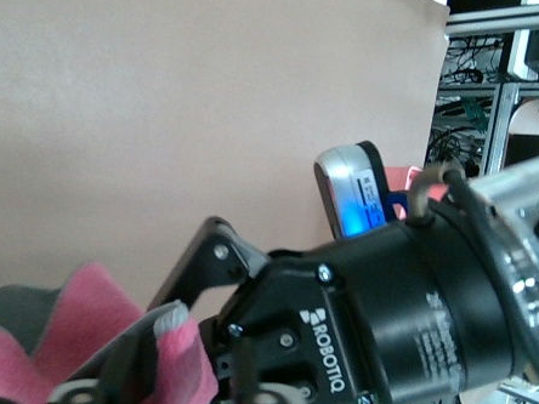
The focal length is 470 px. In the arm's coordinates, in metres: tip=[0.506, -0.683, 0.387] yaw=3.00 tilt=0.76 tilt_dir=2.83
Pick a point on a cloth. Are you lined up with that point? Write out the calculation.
Cloth: at (30, 340)
Going straight down, the gripper lands at: (186, 380)
Gap right in the image ≈ -0.031 m
Gap up in the image ≈ 0.006 m
Image right, in the arm's axes = (cos(yaw), sin(yaw)) = (cos(3.00), sin(3.00)) = (-0.990, 0.141)
Image up, in the arm's axes = (-sin(yaw), cos(yaw)) = (-0.141, -0.990)
Move = gap right · image right + gap up · image up = -0.031 · (-0.990, 0.141) + 0.006 · (-0.141, -0.990) = (0.030, -0.010) m
Target = tip + move = (0.506, -0.683) + (0.030, -0.010) = (0.536, -0.693) m
Length of the move = √(0.030² + (-0.010)²) = 0.032 m
Lined up (within 0.02 m)? 0.032 ≥ 0.02, so no
